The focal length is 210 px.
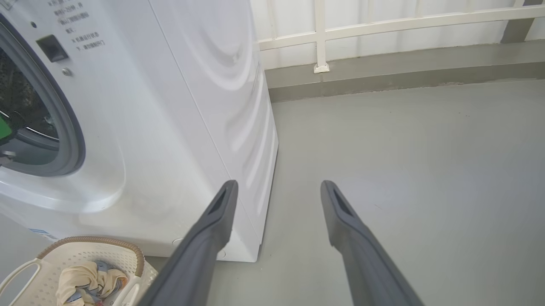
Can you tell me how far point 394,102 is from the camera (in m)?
0.80

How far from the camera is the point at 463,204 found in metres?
0.45

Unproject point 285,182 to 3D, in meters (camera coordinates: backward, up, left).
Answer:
(-0.615, -0.092, -0.039)

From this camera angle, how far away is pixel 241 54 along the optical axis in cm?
40.6

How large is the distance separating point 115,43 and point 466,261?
0.60 meters

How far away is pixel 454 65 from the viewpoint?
786 millimetres

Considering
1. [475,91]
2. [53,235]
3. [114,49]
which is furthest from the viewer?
[475,91]

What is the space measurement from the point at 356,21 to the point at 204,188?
927 mm

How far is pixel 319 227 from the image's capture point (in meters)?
0.49

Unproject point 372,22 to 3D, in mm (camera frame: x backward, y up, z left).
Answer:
(-829, 516, -402)

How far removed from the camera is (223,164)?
311 mm

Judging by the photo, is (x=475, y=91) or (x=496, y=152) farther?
(x=475, y=91)

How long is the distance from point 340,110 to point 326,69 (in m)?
0.24

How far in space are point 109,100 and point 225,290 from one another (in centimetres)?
41.0

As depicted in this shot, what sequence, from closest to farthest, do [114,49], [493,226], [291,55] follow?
[114,49], [493,226], [291,55]

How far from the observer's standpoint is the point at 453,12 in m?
0.76

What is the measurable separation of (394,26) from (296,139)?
1.901ft

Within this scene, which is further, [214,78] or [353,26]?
[353,26]

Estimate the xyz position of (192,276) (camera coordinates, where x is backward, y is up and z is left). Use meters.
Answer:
(-0.059, -0.036, 0.023)

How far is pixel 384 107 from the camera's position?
2.573 ft

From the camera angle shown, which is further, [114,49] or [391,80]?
[391,80]

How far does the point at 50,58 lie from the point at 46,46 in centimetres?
1.2

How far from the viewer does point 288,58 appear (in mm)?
985
